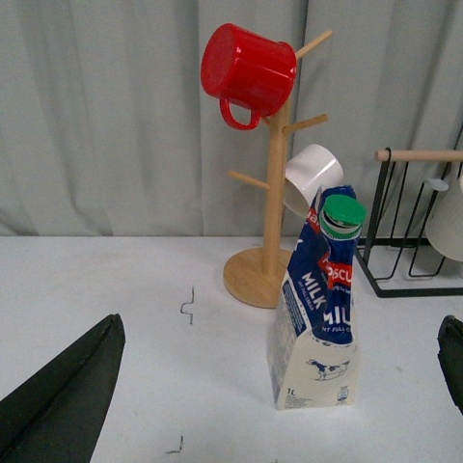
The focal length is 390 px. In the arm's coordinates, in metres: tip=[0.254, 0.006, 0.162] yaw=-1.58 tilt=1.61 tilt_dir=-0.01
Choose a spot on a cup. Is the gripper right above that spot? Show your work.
Cup: pixel (249, 69)
Spot straight below the gripper: below the picture
Error right in the picture ≈ -0.002 m
Error up in the picture ≈ 0.293 m
Picture right, in the arm's axes = (cos(yaw), sin(yaw)) = (cos(-1.58), sin(-1.58)) = (-0.009, -1.000)
Picture up, in the arm's axes = (-sin(yaw), cos(yaw)) = (1.000, -0.009)
Move = error right * picture right + error up * picture up = -0.002 * (-0.009, -1.000) + 0.293 * (1.000, -0.009) = (0.293, -0.001) m
Goal = tip + move = (0.254, 0.006) + (0.293, -0.001) = (0.547, 0.005) m
Length of the move = sqrt(0.293^2 + (-0.001)^2) = 0.293 m
Lined up (within 0.02 m)? 0.293 >= 0.02, so no
